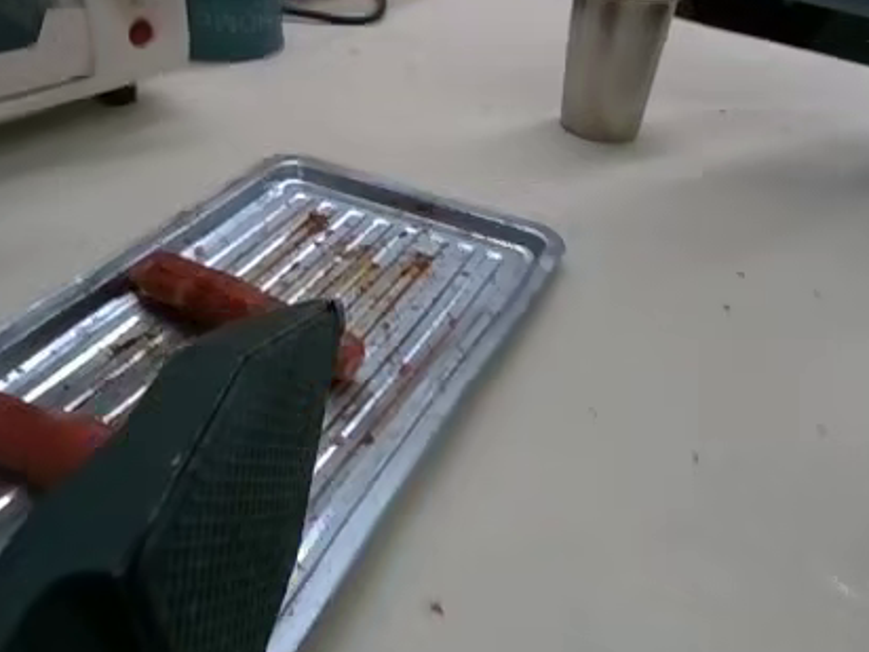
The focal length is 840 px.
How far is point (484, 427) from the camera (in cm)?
25.4
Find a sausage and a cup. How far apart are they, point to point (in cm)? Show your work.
Sausage: at (41, 446), depth ≈ 20.5 cm
Cup: at (616, 41), depth ≈ 42.5 cm
Gap across the image ≈ 22.7 cm
Depth gap = 42.5 − 20.5 = 22.0 cm
Distance = √(gap across the image² + depth gap²) = √(22.7² + 22.0²) = 31.6 cm
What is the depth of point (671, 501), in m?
0.241
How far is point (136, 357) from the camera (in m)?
0.252
